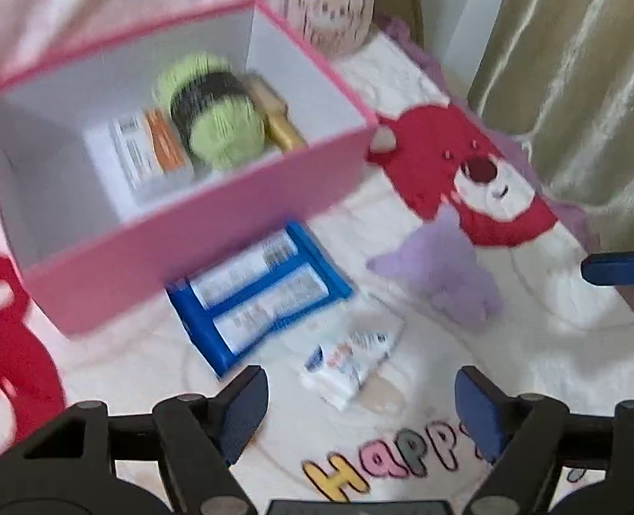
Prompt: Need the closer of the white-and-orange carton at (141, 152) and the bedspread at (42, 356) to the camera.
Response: That would be the bedspread.

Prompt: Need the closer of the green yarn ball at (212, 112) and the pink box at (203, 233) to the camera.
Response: That would be the pink box.

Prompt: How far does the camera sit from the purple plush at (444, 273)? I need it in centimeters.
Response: Close to 37.7 centimeters.

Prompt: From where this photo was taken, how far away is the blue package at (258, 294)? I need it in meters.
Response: Around 0.360 meters.

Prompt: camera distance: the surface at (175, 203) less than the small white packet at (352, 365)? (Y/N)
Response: Y

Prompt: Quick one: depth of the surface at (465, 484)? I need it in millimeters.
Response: Estimated at 315 millimeters.

